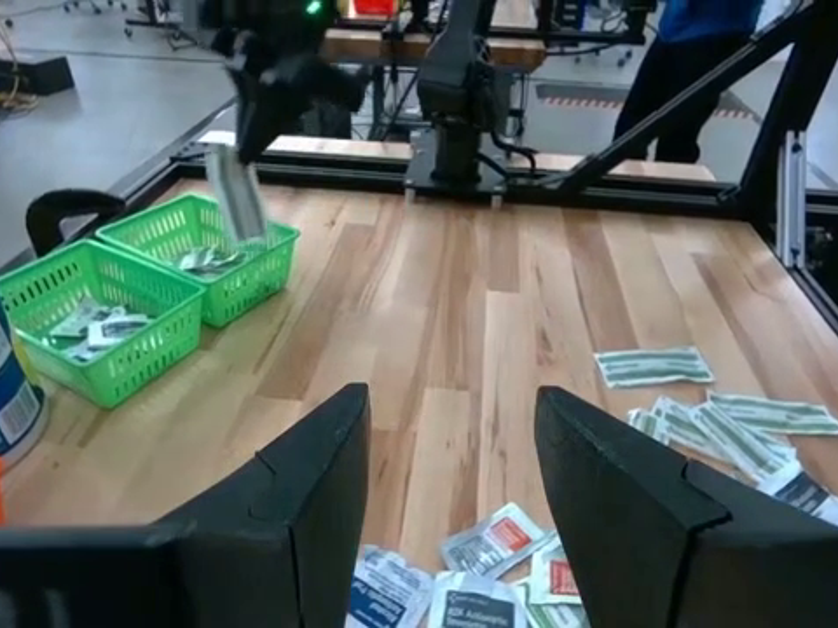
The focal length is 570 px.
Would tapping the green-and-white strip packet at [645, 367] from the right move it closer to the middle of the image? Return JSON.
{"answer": "yes"}
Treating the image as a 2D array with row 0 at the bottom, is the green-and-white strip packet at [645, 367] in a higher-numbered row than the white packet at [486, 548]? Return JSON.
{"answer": "yes"}
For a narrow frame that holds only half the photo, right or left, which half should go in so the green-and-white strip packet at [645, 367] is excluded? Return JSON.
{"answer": "left"}
